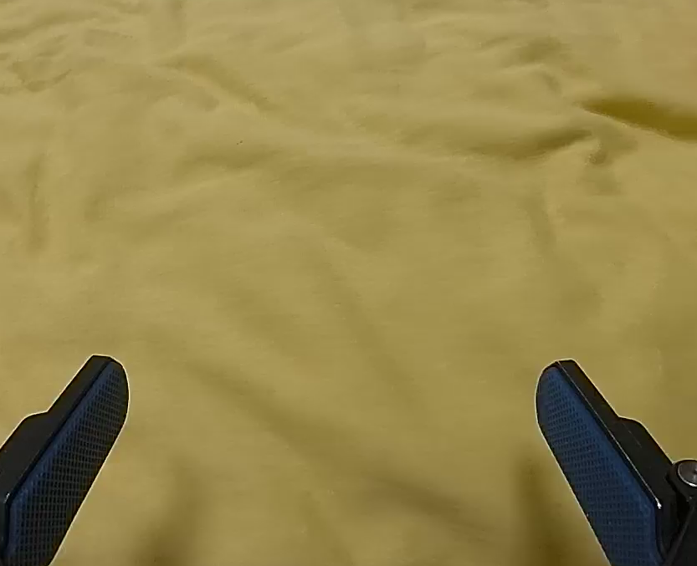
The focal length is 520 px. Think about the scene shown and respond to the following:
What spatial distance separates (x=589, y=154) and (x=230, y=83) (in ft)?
0.535

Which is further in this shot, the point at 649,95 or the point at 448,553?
the point at 649,95

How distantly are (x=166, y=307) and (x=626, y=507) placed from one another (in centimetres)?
15.2

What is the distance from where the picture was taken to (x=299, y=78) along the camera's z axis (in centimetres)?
21.9

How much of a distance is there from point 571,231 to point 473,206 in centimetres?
3.8

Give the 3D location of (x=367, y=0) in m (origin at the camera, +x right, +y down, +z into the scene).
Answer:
(0.011, -0.149, 0.244)

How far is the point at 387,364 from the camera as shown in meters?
0.158

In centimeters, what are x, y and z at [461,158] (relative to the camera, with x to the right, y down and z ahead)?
(4.4, -4.8, 19.2)

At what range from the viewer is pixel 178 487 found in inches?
5.69

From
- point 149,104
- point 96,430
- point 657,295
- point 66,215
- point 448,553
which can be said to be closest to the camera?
point 96,430

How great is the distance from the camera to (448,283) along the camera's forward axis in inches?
6.62

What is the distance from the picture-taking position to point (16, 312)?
17.7 cm

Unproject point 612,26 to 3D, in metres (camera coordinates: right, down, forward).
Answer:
(0.150, -0.138, 0.234)

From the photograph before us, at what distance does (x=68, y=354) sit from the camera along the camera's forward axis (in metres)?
0.167

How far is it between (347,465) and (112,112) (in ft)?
0.621

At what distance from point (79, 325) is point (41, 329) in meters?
0.019

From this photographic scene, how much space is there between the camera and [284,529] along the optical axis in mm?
138

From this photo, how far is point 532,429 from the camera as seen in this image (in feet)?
0.476

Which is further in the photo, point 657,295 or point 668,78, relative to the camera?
point 668,78

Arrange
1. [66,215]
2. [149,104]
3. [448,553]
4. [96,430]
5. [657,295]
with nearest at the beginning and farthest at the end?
[96,430]
[448,553]
[657,295]
[66,215]
[149,104]

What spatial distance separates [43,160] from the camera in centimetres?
20.9

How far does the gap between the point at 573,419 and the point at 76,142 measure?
22.9 centimetres

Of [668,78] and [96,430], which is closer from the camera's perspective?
[96,430]
